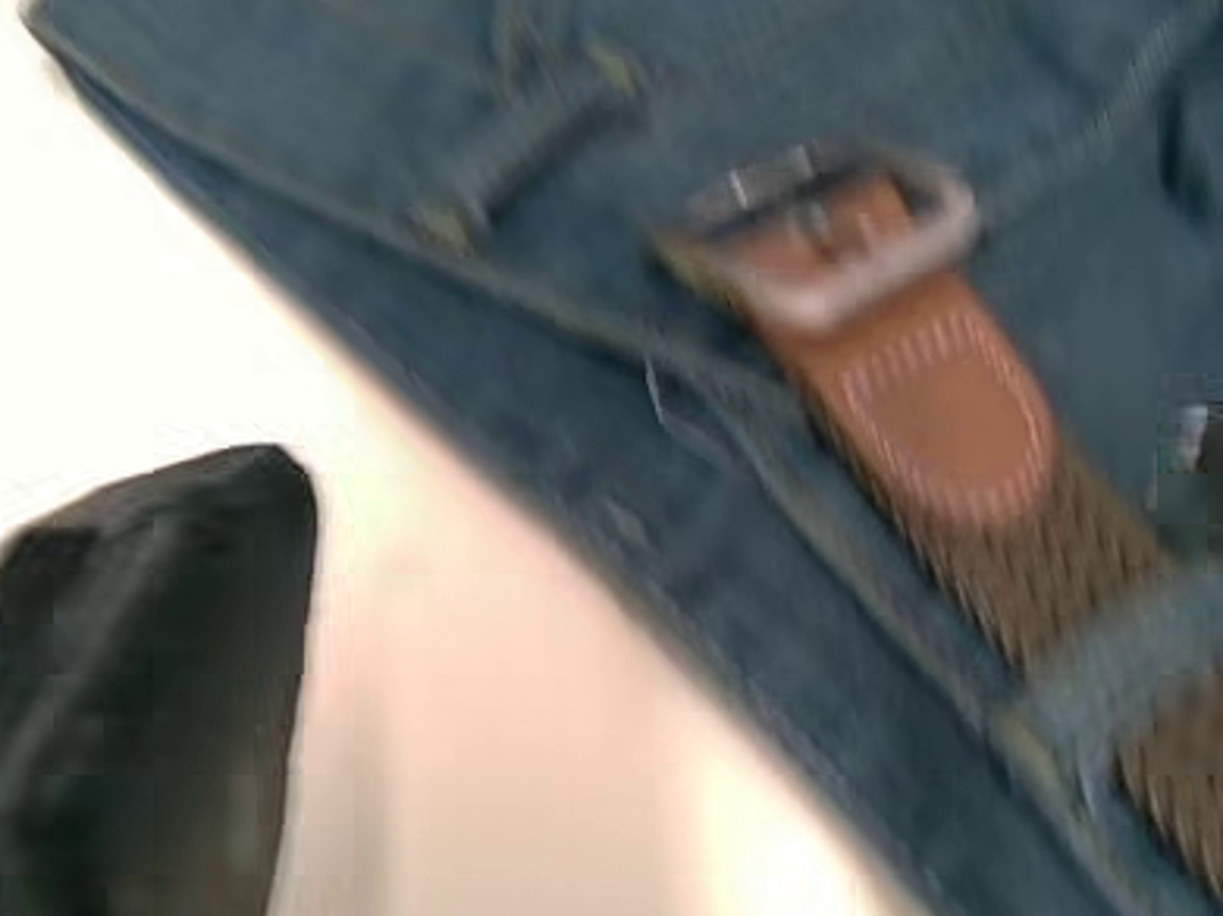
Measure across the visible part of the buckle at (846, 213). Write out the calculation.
Actual span ~ 3.7 cm
Opposite edges: (709, 291), (936, 163)
Apparent span = sqrt((936 - 709)**2 + (291 - 163)**2) = 261 px
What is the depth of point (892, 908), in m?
0.135
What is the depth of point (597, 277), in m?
0.180
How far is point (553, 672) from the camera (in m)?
0.150
